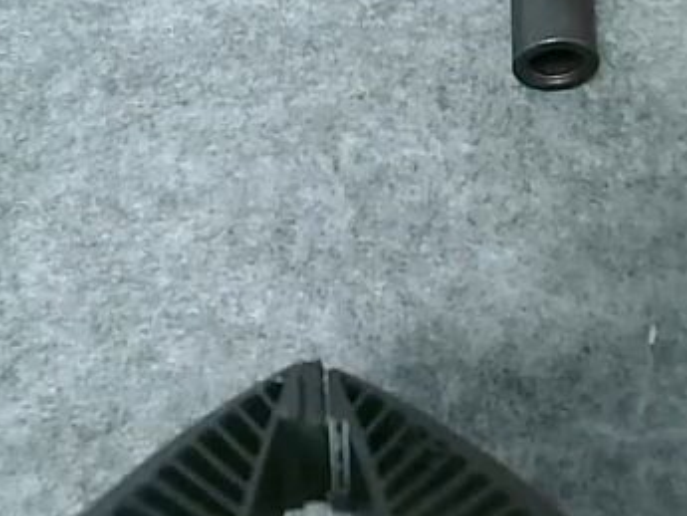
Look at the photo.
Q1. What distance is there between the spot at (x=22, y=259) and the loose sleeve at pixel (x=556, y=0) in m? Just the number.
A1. 0.125

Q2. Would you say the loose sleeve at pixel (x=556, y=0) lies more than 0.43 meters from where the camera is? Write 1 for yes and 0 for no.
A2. 0

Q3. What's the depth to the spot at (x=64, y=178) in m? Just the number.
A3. 0.199

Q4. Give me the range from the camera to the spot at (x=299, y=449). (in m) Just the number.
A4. 0.117

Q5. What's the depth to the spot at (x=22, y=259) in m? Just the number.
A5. 0.192

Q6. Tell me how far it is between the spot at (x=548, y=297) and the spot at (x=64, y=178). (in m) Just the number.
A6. 0.107

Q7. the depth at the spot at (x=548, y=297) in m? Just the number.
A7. 0.176

